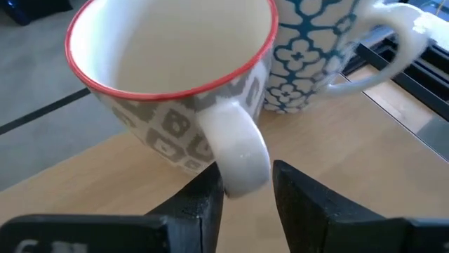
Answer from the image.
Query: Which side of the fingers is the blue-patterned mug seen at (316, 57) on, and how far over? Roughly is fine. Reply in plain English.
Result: Best guess: 0.04 meters to the right.
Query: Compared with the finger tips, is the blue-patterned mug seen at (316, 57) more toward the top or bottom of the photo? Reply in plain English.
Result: The blue-patterned mug seen at (316, 57) is nearer the top of the photo than the finger tips.
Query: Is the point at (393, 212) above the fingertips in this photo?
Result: No.
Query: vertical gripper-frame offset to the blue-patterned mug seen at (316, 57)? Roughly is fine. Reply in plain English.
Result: Jog 0.05 meters up.
